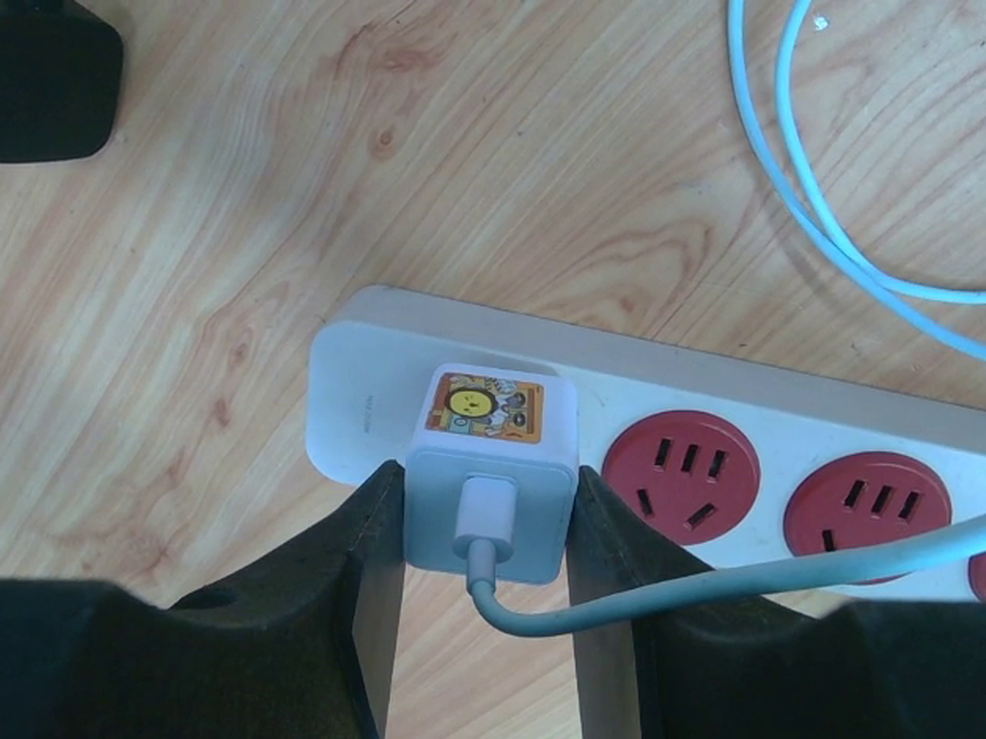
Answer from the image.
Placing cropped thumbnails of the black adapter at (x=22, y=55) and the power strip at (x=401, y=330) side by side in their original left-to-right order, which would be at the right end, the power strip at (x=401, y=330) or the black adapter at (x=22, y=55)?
The power strip.
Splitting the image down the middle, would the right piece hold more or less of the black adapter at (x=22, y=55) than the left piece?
Less.
